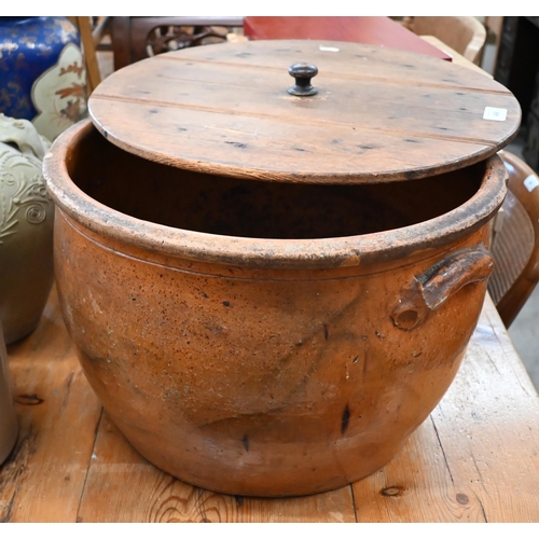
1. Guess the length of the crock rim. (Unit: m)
Approximately 0.385 m.
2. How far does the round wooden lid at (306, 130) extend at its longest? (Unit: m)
That's around 0.460 m.
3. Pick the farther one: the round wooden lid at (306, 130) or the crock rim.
the round wooden lid
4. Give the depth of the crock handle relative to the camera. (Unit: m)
The crock handle sits about 0.926 m away.
